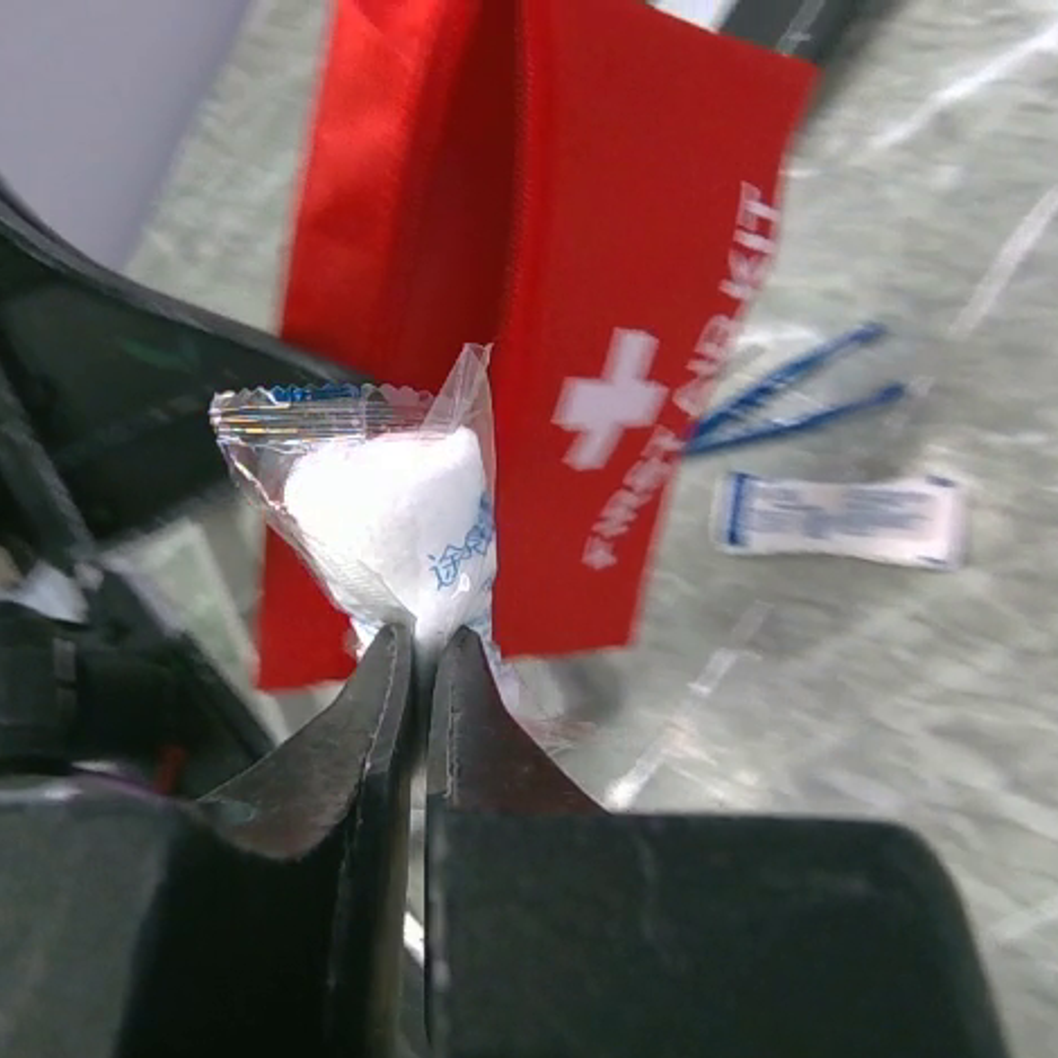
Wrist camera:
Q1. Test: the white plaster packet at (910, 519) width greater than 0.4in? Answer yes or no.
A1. yes

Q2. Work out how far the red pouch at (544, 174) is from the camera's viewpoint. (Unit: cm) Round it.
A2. 18cm

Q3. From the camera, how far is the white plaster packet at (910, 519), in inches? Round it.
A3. 12in

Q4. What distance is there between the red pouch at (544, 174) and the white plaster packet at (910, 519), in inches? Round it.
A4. 8in

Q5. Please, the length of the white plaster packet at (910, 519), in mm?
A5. 91mm

